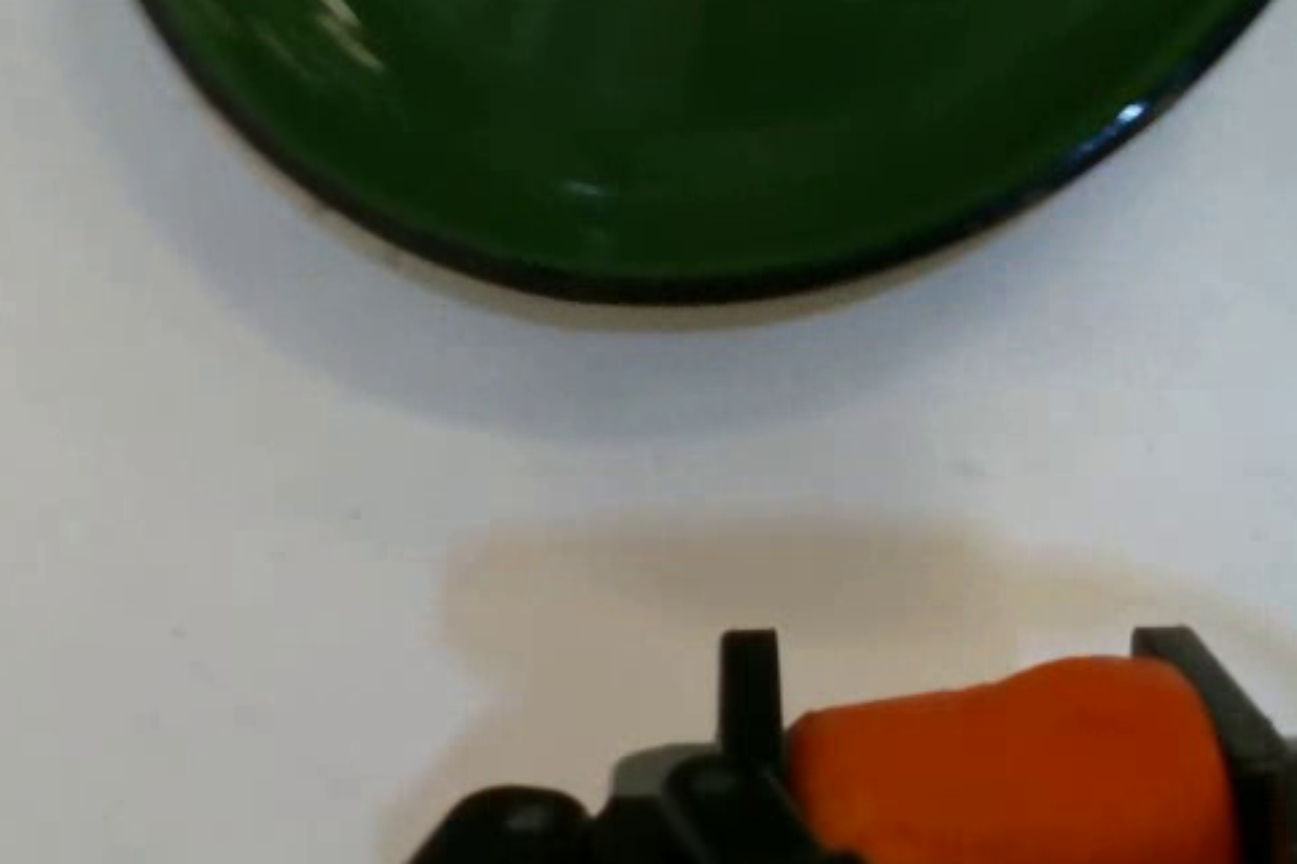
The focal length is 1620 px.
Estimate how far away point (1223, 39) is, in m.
0.251
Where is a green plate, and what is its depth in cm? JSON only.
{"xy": [657, 44], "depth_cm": 28.7}
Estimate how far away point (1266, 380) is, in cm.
27.0
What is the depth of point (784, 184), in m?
0.276
